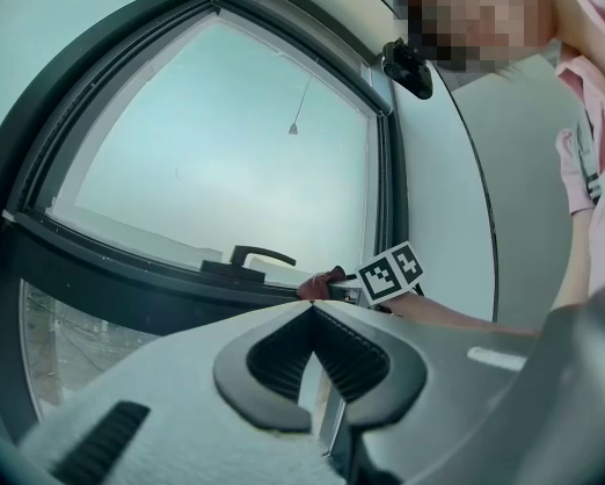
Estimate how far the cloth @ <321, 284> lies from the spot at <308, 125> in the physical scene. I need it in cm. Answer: 45.2 cm
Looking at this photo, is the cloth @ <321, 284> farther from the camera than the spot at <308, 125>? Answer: no
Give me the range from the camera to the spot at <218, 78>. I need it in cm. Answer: 31.0 cm
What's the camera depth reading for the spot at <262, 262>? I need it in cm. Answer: 37.3 cm
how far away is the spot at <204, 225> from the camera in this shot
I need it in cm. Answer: 31.2 cm
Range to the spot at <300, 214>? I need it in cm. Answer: 43.4 cm
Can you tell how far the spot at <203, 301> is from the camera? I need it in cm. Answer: 24.8 cm
